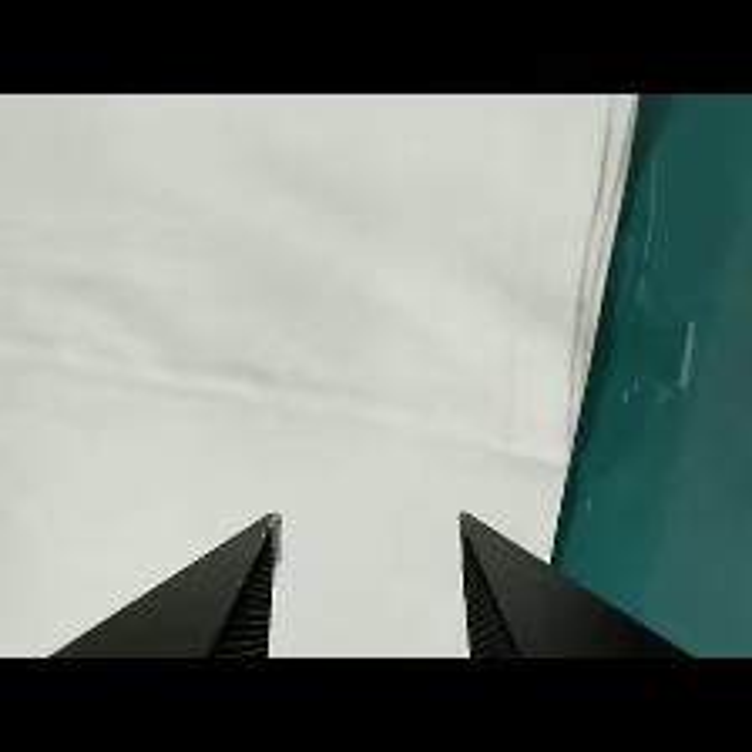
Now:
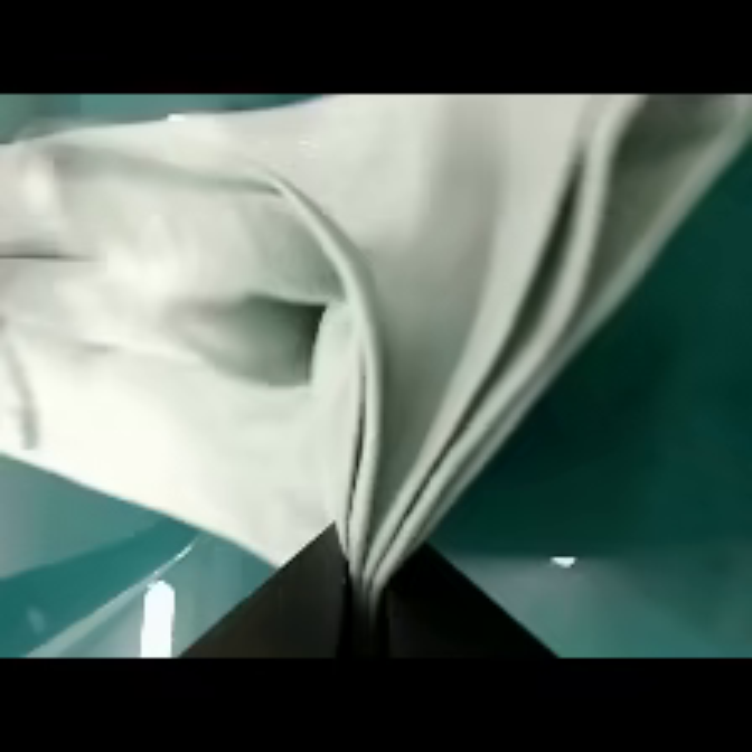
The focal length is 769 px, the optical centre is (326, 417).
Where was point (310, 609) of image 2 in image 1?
on the gripper
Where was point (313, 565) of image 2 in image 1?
on the gripper
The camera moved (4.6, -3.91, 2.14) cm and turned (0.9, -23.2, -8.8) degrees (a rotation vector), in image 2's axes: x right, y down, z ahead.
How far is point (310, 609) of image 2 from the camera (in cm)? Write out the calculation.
In image 1: it moves with the camera, so can't triangulate
Depth by eye ≈ 11.9 cm
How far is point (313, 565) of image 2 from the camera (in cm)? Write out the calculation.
In image 1: it moves with the camera, so can't triangulate
Depth by eye ≈ 13.6 cm
